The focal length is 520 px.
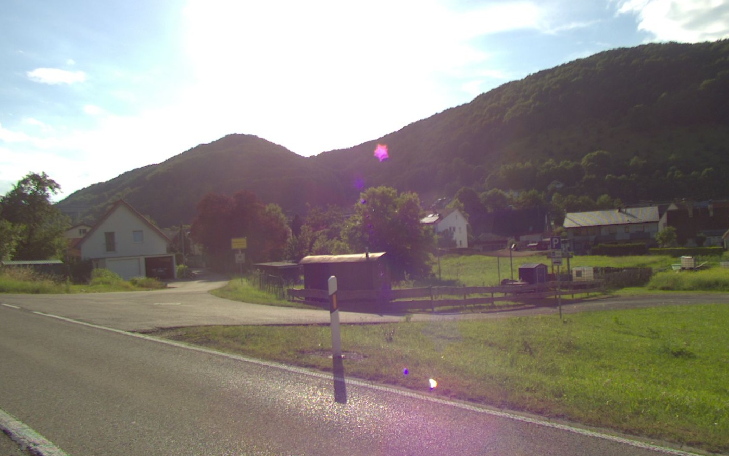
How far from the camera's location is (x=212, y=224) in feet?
206

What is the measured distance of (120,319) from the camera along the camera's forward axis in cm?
1194

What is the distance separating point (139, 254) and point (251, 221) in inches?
492

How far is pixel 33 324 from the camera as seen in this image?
1121 cm

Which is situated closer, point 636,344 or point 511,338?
point 636,344

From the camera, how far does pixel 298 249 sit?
66.3m

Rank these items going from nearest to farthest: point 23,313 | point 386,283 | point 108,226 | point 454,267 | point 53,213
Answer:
point 23,313 < point 386,283 < point 53,213 < point 108,226 < point 454,267

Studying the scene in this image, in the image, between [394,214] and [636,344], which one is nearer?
[636,344]

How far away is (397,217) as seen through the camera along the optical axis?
45.8m

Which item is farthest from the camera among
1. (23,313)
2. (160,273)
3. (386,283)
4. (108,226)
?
(108,226)

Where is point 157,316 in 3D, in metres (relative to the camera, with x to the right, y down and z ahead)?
(-5.10, 2.13, 12.81)

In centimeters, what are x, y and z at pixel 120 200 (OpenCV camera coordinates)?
(-2602, -283, 5578)

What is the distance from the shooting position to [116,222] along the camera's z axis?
183ft

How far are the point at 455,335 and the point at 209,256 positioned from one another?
2413 inches

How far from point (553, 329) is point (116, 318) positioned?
10.5 metres

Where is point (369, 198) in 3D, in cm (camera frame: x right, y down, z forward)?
(47, -272, 4942)

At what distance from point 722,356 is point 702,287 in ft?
91.2

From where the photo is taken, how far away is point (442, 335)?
1140 cm

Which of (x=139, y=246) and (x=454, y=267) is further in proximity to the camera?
(x=454, y=267)

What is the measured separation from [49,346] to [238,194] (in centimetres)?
5530

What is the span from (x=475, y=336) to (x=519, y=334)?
107 centimetres

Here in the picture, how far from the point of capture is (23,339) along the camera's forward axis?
9.10m

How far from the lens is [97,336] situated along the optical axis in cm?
916
